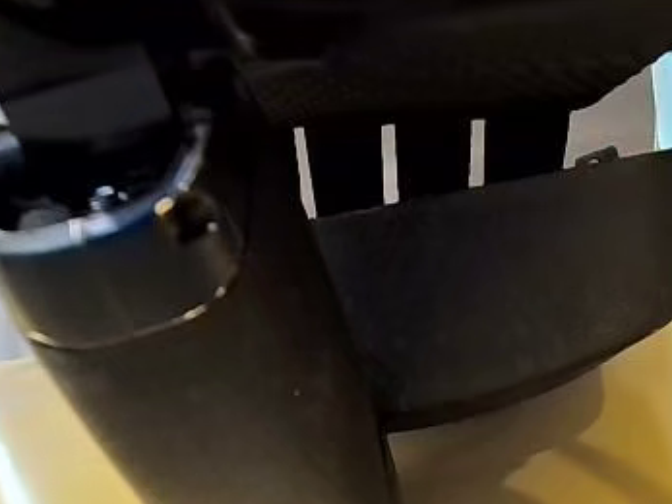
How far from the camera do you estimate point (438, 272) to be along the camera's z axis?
82 millimetres

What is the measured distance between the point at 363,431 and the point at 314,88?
0.041m

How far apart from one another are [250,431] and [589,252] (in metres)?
0.057

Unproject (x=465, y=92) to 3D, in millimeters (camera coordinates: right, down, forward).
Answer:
(16, -20, 76)

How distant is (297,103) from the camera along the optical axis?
75mm

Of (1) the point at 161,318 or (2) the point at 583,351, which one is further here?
(2) the point at 583,351

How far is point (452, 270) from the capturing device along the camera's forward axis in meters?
0.082

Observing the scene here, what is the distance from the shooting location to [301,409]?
64mm

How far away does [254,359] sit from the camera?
6.0 centimetres

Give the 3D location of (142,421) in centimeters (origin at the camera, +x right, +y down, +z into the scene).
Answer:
(-2.0, 1.8, 6.1)

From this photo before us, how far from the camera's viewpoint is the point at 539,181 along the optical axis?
84mm

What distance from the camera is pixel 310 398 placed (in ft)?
0.209

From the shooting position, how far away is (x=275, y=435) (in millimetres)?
63

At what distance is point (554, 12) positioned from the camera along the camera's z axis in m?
0.064

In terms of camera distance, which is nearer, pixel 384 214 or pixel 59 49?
pixel 59 49

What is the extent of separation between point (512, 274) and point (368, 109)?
30 mm

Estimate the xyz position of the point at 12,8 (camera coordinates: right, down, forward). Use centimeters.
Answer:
(-2.8, -2.1, 5.8)

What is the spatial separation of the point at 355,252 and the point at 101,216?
0.121 ft

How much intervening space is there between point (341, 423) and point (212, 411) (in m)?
0.015

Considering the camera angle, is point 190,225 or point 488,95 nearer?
point 190,225
